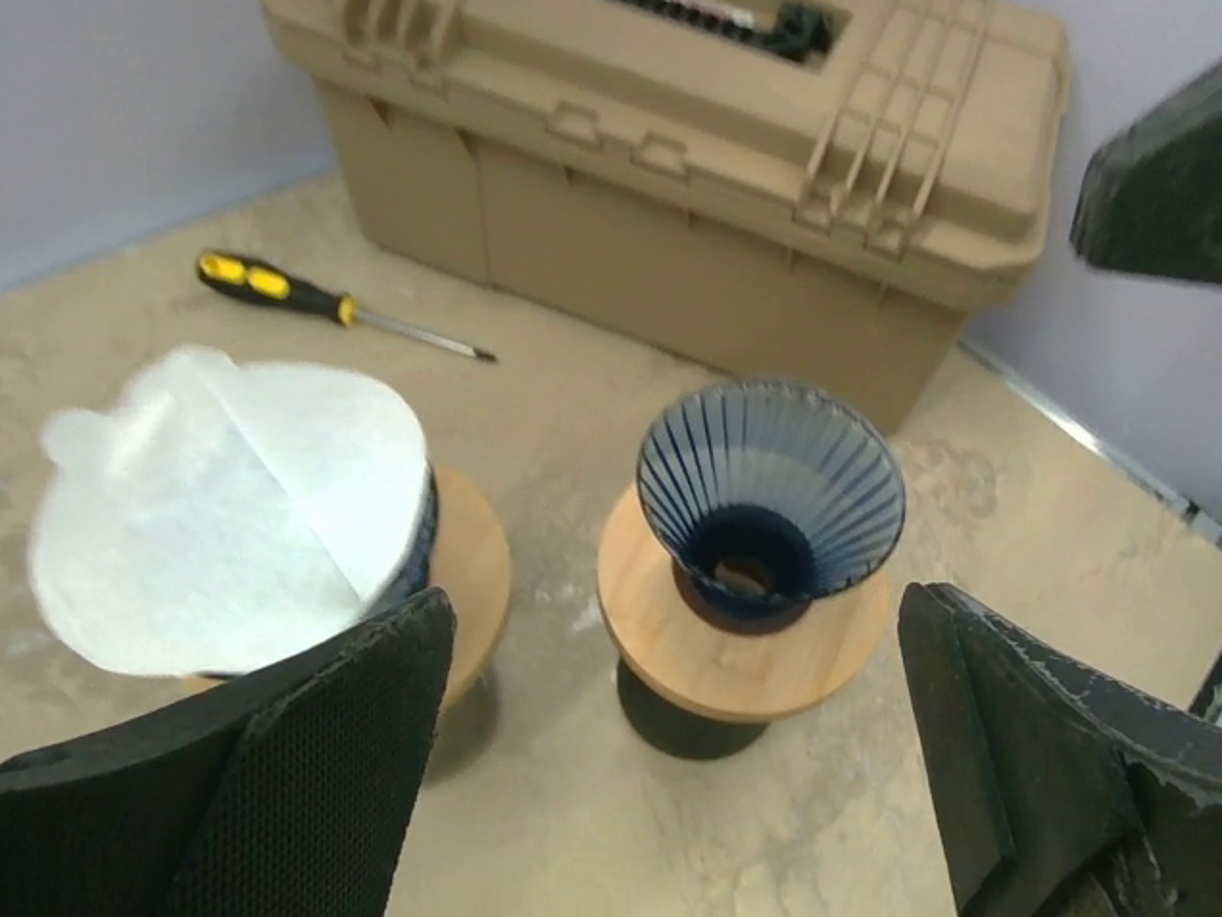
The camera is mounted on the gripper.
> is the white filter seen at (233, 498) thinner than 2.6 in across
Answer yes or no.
No
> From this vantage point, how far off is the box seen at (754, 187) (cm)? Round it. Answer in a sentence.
The camera is separated from the box seen at (754, 187) by 42 cm.
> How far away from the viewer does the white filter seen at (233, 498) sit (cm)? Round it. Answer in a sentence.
From where the picture was taken, the white filter seen at (233, 498) is about 24 cm away.
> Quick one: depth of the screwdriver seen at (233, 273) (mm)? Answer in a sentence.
From where the picture was taken, the screwdriver seen at (233, 273) is about 528 mm away.
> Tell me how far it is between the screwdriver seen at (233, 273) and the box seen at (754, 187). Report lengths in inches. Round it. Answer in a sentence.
The screwdriver seen at (233, 273) and the box seen at (754, 187) sit about 14 in from each other.
